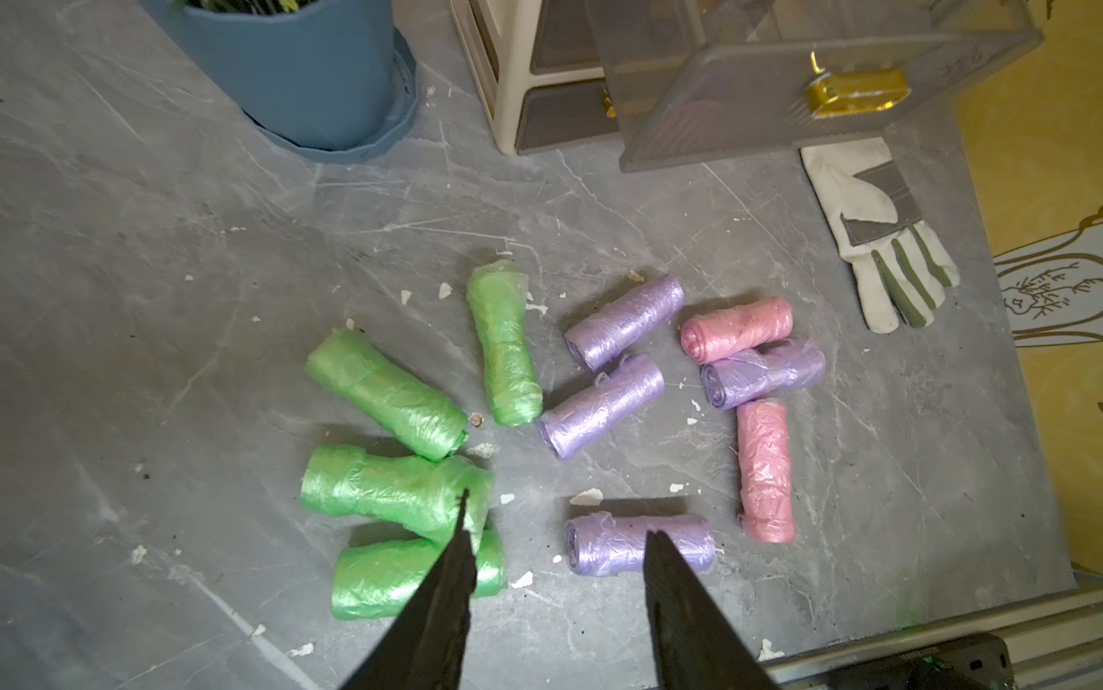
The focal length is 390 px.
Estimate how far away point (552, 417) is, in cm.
27.6
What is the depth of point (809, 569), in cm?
33.5
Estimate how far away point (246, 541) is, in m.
0.242
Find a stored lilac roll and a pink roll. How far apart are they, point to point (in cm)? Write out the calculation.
Stored lilac roll: at (629, 317), depth ≈ 30.0 cm
Pink roll: at (718, 334), depth ≈ 31.7 cm
Difference in the image plane ≈ 7.7 cm
Depth difference = 31.7 − 30.0 = 1.7 cm
Total distance = √(difference in the image plane² + depth difference²) = √(7.7² + 1.7²) = 7.9 cm
